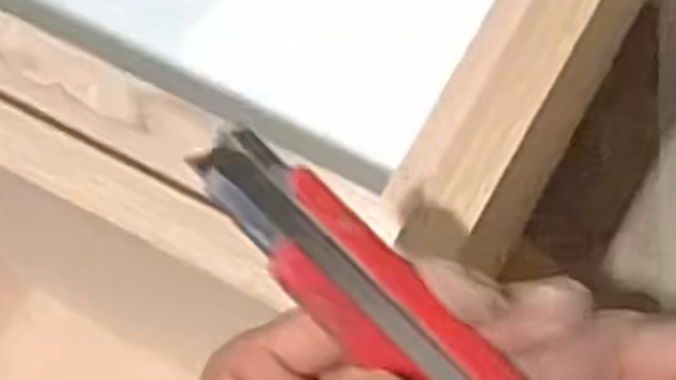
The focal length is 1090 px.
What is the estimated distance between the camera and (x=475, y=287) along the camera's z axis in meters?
0.275

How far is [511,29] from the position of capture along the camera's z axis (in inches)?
16.72

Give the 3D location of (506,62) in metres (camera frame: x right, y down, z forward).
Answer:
(0.064, -0.048, 0.419)

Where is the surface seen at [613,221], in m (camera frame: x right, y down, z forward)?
(0.194, 0.023, 0.772)

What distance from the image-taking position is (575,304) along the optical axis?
0.275 meters

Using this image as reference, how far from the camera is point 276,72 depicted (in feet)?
2.629

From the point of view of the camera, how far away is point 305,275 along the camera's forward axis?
0.871 feet

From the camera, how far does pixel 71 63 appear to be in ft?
1.499

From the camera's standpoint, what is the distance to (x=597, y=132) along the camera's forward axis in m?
0.786

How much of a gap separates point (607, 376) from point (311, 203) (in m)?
0.094

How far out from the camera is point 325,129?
782 millimetres

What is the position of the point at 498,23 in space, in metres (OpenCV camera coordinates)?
(0.063, -0.064, 0.430)

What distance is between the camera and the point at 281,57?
0.805 metres
